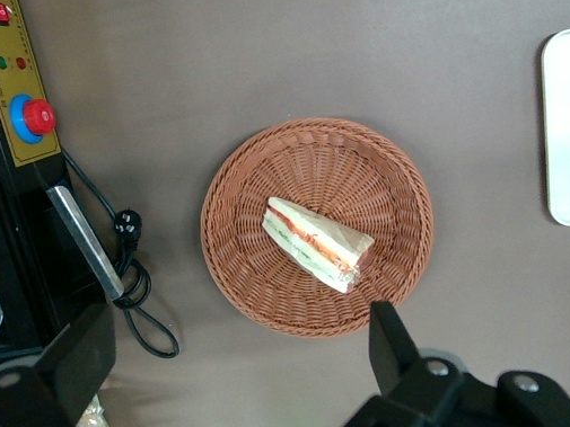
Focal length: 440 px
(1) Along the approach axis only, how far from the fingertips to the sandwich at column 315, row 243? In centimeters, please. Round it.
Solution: 34 cm
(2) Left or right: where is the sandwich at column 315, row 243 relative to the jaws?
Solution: right
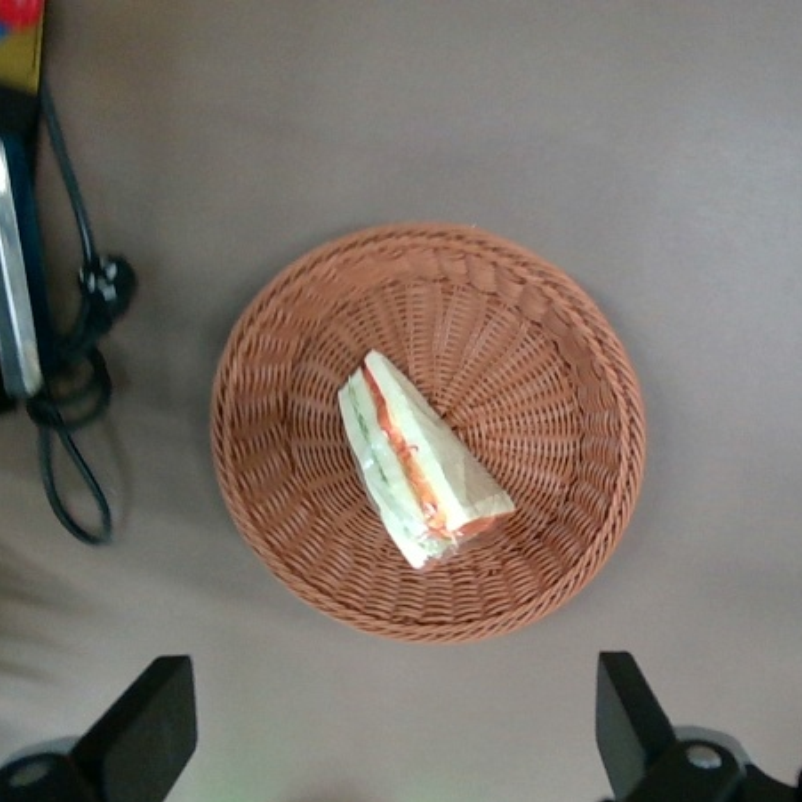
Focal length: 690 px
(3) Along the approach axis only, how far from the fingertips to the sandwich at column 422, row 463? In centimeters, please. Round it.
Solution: 26 cm
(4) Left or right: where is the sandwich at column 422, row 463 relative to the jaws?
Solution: left
